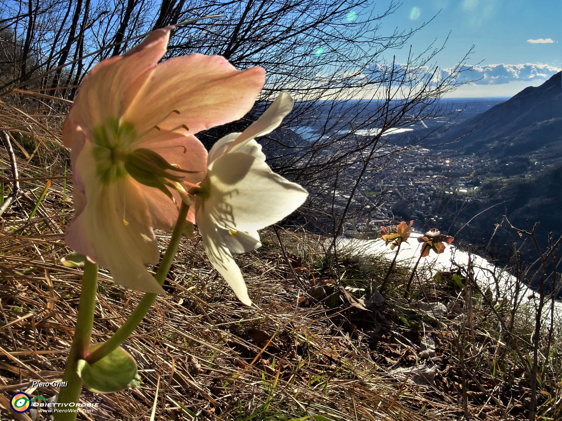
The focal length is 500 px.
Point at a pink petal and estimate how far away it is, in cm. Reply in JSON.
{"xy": [112, 229], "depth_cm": 14.0}
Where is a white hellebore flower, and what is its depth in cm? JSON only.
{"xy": [243, 196], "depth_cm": 15.3}
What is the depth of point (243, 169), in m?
0.15
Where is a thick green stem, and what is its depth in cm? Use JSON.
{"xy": [147, 297], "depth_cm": 13.5}
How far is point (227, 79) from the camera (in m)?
0.15
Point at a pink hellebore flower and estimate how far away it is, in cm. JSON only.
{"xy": [143, 148], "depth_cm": 14.6}
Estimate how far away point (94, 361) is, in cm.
13.9
